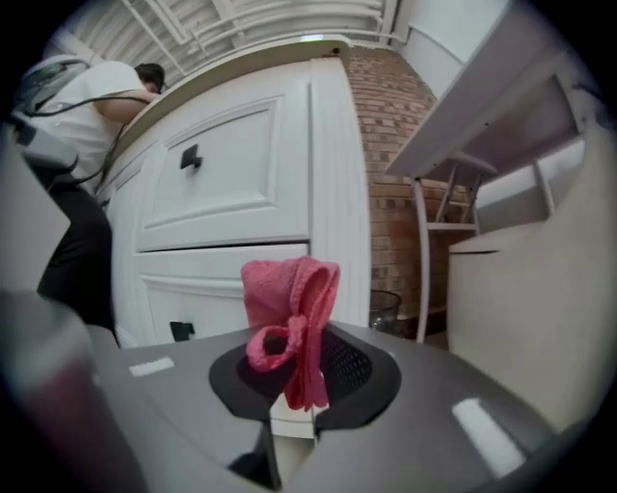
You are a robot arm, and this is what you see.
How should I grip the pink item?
Pinch a fold gently but firmly.
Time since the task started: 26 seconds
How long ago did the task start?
The task started 26 seconds ago.
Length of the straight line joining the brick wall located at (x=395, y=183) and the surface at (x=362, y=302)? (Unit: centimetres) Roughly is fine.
68 cm
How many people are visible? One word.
One
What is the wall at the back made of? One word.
Brick
